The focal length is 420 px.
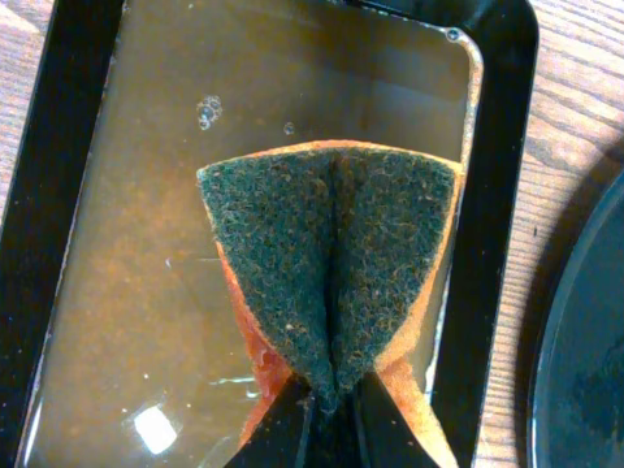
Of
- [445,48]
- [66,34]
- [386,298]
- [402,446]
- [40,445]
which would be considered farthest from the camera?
[445,48]

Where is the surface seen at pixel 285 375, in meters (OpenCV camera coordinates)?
(-0.005, 0.028, 0.084)

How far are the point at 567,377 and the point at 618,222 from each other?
0.279 ft

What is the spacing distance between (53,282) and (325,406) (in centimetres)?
14.9

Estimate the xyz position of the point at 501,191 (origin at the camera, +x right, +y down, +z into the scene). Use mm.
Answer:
(81, -18, 176)

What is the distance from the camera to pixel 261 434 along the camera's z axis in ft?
0.21

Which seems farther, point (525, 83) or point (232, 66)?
point (232, 66)

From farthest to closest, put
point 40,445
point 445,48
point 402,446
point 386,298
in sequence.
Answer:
point 445,48 > point 40,445 > point 386,298 > point 402,446

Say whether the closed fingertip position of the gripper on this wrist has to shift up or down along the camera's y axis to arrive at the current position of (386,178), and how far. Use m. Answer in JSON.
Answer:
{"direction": "up", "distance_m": 0.046}

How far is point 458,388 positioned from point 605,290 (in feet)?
0.34

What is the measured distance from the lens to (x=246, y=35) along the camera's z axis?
0.20 metres

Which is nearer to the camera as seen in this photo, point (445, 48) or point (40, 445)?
point (40, 445)

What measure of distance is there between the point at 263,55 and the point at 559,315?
186 millimetres

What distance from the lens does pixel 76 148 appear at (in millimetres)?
176

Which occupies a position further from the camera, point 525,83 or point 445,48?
point 445,48

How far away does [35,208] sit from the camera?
0.520 feet

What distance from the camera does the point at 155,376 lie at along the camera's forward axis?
18.7cm

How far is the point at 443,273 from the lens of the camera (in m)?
0.20

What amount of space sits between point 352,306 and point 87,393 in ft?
0.50

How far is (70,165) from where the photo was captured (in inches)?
6.90

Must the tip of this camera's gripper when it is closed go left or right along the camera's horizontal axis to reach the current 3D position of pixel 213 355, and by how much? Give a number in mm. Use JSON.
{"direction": "left", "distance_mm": 47}

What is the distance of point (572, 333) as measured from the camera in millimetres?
208

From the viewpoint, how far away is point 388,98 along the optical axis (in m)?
0.20

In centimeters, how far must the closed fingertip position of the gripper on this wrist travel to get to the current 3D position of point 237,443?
11.7

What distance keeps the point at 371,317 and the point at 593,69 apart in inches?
8.93

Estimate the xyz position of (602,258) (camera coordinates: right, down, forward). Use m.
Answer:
(0.152, 0.013, 0.211)

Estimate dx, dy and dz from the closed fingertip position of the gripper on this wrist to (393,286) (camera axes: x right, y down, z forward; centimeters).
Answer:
(1.3, -2.4, -1.2)
